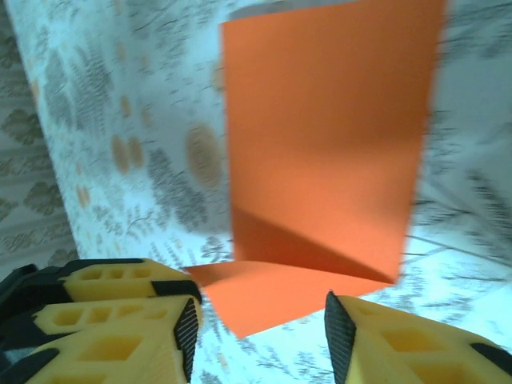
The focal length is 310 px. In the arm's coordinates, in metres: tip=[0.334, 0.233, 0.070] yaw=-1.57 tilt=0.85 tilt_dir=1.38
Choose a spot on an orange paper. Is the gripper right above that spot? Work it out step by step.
Orange paper: at (320, 144)
Where the gripper would land: (360, 249)
Offset right in the picture ~ -0.021 m
Offset up in the picture ~ 0.041 m
Picture right, in the arm's axes = (cos(yaw), sin(yaw)) = (cos(-1.57), sin(-1.57)) = (0.001, -1.000)
Picture up, in the arm's axes = (-sin(yaw), cos(yaw)) = (1.000, 0.001)
Move = offset right * picture right + offset up * picture up = -0.021 * (0.001, -1.000) + 0.041 * (1.000, 0.001) = (0.041, 0.021) m
New position = tip + move = (0.334, 0.233) + (0.041, 0.021) = (0.375, 0.254) m
Length of the move = sqrt(0.041**2 + 0.021**2) = 0.046 m
Lined up (within 0.02 m)? 0.046 >= 0.02, so no
